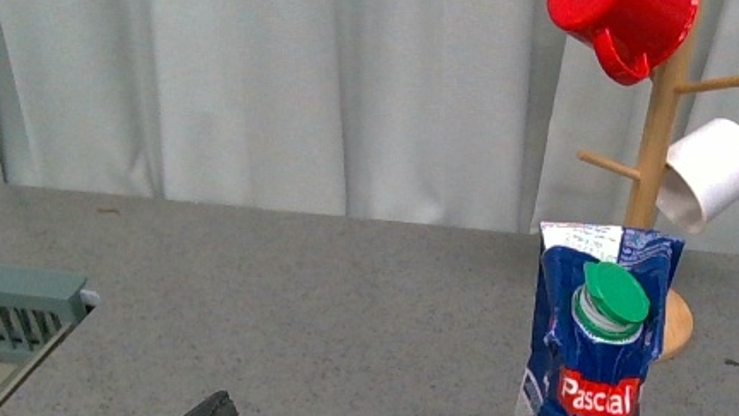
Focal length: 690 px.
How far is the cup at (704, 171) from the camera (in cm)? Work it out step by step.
Actual size ≈ 6.2 cm
Opposite edges: (678, 142), (731, 202)
Apparent size = sqrt((731 - 678)^2 + (202 - 142)^2) = 80 px
Depth = focal length * actual size / apparent size = 690 * 6.2 / 80 = 53.5 cm
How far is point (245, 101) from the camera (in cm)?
67.8
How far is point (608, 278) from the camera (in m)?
0.29
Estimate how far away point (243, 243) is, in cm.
67.8
